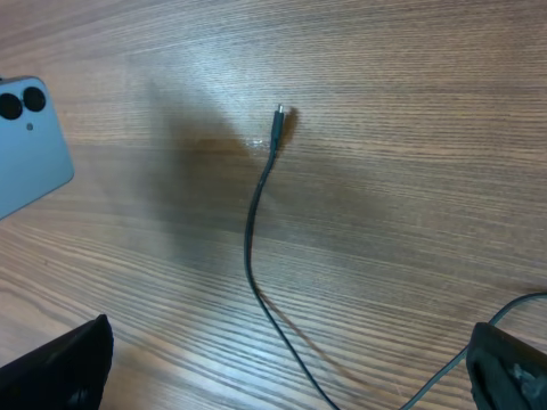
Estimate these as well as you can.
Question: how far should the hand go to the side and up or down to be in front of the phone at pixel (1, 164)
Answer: Left 0.162 metres, up 0.007 metres.

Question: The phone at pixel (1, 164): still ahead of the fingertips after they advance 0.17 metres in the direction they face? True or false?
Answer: False.

